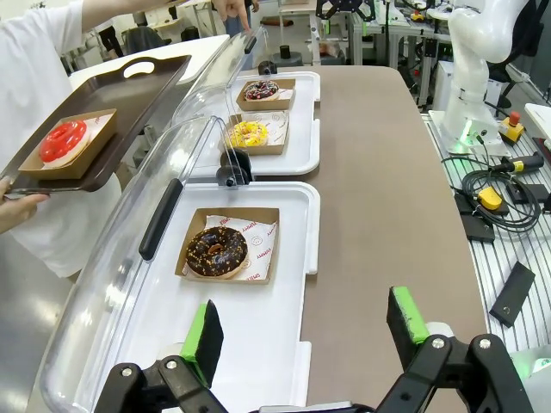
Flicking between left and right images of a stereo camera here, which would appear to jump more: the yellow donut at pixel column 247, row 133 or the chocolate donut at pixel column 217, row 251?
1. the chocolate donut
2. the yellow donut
1. the chocolate donut
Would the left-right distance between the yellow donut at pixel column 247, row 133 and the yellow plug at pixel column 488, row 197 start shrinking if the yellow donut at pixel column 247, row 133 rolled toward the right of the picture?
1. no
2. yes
2. yes
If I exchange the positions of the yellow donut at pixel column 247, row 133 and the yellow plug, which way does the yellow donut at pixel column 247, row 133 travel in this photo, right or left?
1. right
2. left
1. right
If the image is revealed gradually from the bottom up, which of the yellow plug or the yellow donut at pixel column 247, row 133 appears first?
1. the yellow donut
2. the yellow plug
2. the yellow plug
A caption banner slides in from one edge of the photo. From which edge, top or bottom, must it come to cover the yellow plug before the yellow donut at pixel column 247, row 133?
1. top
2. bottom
2. bottom
